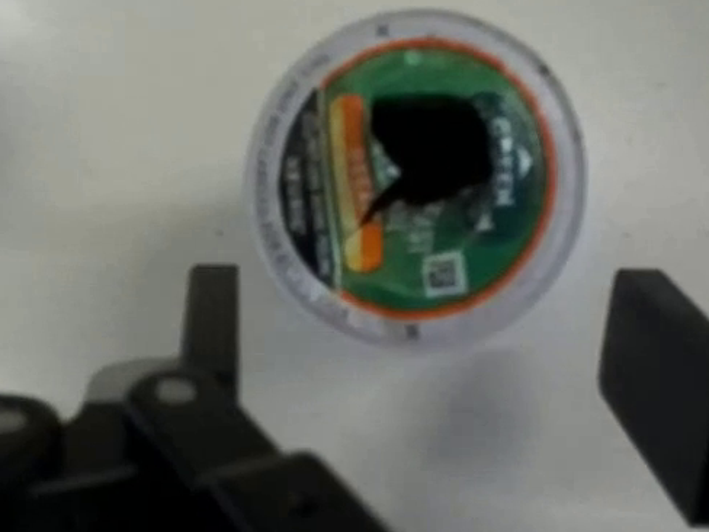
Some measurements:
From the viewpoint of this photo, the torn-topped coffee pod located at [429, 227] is 0.152 m away.
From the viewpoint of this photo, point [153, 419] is 0.117 m away.
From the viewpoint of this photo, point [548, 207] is 0.148 m away.
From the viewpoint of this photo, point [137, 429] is 0.117 m away.
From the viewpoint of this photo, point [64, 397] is 0.219 m away.
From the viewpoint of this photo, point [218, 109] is 0.209 m away.
